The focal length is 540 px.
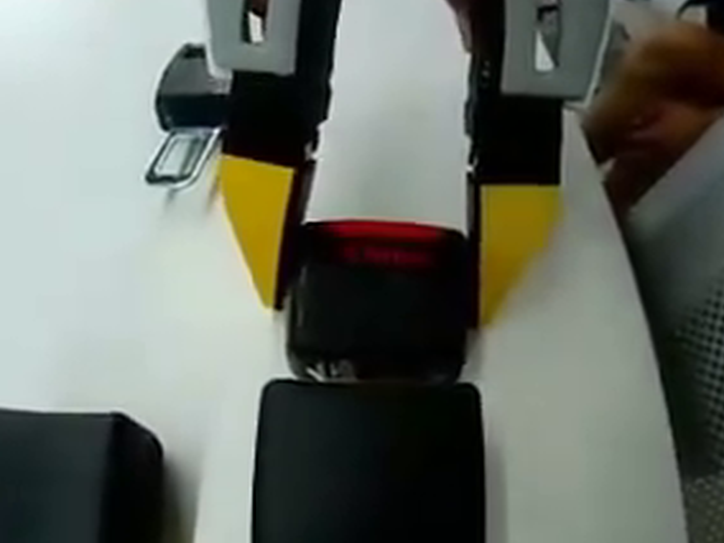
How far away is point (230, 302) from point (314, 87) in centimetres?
7.9

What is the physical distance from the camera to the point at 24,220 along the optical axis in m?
0.207

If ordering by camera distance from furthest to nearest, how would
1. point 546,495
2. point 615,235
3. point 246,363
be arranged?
point 615,235 → point 246,363 → point 546,495

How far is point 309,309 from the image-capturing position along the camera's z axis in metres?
0.149

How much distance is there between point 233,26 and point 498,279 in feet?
0.330

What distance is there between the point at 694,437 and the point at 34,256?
0.873ft

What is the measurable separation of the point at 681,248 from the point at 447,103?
0.127 meters

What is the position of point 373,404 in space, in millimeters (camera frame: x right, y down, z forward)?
(3, 30, 121)

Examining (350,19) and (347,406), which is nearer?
(347,406)

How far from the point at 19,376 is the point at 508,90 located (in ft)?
0.595

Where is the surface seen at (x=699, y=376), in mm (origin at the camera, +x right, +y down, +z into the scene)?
(122, 35, 165)

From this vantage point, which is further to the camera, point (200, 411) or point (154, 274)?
point (154, 274)

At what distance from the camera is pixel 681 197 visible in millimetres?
175

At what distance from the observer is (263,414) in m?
0.122

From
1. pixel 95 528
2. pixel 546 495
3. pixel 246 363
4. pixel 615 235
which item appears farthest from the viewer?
pixel 615 235

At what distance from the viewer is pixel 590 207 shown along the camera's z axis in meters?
0.207

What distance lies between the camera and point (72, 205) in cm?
21.0

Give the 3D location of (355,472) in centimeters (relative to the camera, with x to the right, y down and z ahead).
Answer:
(-0.1, 4.4, 11.2)

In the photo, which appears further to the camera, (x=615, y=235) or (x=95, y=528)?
(x=615, y=235)

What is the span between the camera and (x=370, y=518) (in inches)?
4.23

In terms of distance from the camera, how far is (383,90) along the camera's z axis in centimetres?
25.3

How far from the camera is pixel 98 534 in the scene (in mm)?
104

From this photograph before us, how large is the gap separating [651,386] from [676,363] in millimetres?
25
